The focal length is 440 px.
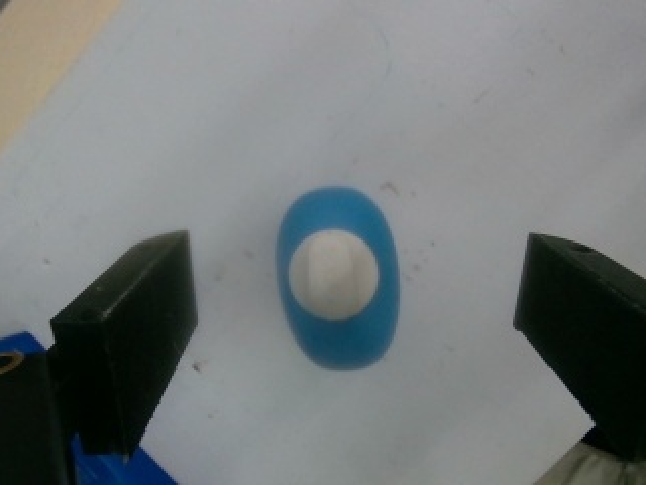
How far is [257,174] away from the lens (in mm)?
349

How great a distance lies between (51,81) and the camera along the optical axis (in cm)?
37.5

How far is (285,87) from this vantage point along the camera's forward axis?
1.133ft

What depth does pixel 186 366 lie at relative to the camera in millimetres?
359

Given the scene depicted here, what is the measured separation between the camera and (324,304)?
15.5cm

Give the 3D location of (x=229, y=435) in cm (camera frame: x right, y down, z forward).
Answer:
(-7.8, 15.9, 35.9)

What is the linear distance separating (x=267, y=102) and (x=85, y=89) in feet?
0.503

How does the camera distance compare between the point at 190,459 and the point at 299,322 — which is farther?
the point at 190,459

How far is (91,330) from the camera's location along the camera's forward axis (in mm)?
67

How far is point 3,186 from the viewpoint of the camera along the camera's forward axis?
0.364m

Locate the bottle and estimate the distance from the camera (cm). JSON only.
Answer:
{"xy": [340, 342], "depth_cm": 18.5}

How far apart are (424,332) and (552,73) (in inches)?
8.60

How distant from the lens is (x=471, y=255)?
0.340m

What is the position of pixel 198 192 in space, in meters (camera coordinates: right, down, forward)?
(-0.101, -0.040, 0.353)

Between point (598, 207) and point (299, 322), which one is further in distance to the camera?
point (598, 207)

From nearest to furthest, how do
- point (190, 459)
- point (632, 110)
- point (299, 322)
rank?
1. point (299, 322)
2. point (632, 110)
3. point (190, 459)

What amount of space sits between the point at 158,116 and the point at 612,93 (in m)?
0.351
